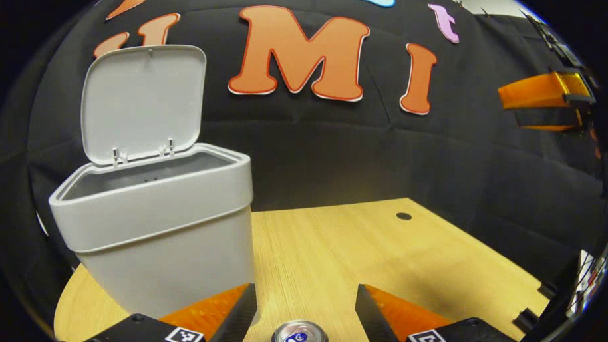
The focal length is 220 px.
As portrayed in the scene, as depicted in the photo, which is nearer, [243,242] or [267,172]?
[243,242]

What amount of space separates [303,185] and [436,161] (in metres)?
0.578

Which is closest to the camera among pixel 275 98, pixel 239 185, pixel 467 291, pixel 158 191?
pixel 158 191

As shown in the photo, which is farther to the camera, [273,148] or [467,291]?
[273,148]

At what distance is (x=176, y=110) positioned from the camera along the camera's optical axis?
295 millimetres

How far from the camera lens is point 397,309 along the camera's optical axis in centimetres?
8.9

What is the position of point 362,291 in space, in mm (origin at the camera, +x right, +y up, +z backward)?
(42, -95, -124)

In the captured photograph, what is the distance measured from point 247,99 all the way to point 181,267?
0.458 meters

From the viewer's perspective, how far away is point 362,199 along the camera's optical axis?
2.461ft

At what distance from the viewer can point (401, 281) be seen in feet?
1.189

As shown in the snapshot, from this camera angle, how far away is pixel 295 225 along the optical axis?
59.4cm

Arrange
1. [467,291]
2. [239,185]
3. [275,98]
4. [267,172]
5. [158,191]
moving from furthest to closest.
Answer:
1. [267,172]
2. [275,98]
3. [467,291]
4. [239,185]
5. [158,191]

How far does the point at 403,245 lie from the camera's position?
1.627 ft

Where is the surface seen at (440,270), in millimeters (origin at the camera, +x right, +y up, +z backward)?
(333, -261, -383)

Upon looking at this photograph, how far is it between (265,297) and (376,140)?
1.928 ft

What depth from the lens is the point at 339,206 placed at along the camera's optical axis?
727 mm

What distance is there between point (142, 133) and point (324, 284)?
457 mm

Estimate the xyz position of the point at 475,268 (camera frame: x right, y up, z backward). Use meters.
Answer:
(0.456, -0.271, -0.363)

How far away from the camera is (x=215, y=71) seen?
0.440 m

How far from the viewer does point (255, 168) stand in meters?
0.593

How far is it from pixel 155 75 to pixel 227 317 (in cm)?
36.2

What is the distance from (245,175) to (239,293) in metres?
0.119

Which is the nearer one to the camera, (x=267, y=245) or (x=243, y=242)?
(x=243, y=242)
